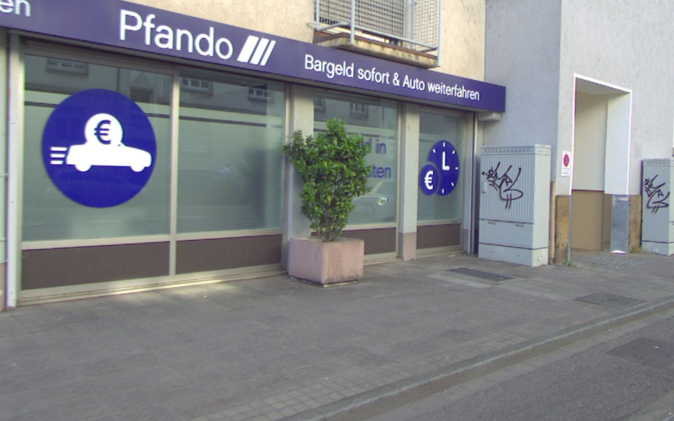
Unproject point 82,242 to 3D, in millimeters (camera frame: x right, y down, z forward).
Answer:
(-2606, 310, 5782)

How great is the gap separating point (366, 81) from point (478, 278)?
2919mm

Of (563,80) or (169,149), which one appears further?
(563,80)

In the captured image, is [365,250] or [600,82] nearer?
[365,250]

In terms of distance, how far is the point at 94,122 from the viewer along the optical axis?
229 inches

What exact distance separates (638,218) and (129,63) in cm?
1013

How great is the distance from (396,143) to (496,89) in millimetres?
2097

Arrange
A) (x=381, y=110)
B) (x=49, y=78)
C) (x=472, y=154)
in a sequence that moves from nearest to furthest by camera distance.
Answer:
(x=49, y=78), (x=381, y=110), (x=472, y=154)

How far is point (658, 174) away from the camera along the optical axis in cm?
1161

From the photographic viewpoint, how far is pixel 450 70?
355 inches

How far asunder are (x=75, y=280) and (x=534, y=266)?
652cm

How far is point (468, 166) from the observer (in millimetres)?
10294

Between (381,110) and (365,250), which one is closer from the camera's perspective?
(365,250)

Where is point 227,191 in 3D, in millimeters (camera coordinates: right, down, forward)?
(-1336, -227, 6942)

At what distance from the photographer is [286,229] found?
7.56 meters

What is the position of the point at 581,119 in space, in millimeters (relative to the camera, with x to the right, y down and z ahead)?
(5066, -1828, 12079)

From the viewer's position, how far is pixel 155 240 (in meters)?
6.26

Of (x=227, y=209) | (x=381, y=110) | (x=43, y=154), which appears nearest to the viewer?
(x=43, y=154)

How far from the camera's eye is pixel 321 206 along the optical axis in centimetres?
704

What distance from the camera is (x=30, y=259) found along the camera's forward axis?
17.8 ft

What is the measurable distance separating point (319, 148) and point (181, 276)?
2.17 metres

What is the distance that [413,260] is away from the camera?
29.2 ft

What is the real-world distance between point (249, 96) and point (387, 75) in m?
1.96
